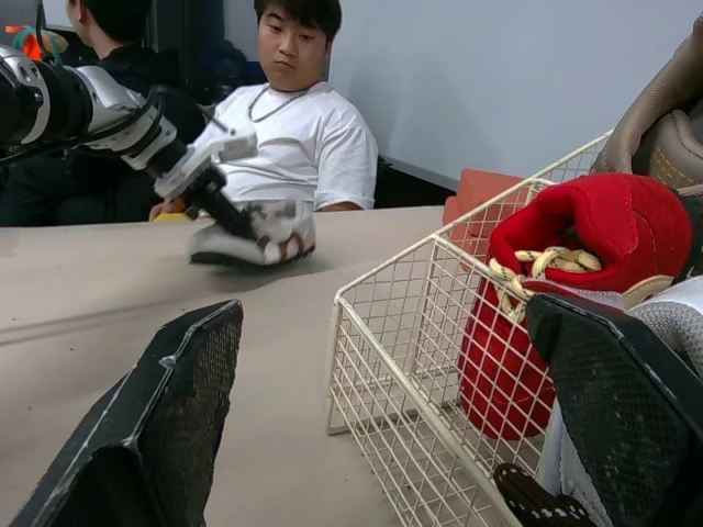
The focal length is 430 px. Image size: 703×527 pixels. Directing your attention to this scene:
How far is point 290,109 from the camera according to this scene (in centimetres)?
100.1

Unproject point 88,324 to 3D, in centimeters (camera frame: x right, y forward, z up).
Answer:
(-22.9, 37.4, -5.3)

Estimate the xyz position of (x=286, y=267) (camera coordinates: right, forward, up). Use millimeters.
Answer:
(-77, 523, -4)

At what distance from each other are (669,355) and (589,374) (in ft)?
0.047

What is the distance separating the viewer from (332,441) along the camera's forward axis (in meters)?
0.287

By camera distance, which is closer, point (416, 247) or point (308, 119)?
point (416, 247)

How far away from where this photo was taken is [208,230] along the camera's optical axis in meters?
0.467

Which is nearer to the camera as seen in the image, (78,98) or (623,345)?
(623,345)

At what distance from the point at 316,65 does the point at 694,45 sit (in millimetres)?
937

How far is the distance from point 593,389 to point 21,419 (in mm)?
331

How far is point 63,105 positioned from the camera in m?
0.325

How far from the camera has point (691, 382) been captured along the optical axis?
0.062 m

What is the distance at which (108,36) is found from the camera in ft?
3.306

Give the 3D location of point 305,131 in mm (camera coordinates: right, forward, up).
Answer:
(-98, 965, 300)

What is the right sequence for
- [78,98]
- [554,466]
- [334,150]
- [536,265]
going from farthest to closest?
1. [334,150]
2. [78,98]
3. [536,265]
4. [554,466]

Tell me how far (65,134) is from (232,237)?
0.580ft

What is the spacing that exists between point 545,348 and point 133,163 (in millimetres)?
435

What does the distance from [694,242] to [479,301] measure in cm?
9.9

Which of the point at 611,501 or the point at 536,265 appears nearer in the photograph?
the point at 611,501

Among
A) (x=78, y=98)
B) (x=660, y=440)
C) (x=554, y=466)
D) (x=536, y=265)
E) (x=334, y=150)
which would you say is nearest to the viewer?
(x=660, y=440)

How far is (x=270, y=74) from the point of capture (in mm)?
1007

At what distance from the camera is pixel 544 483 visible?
11.7cm

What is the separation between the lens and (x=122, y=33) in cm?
101.2
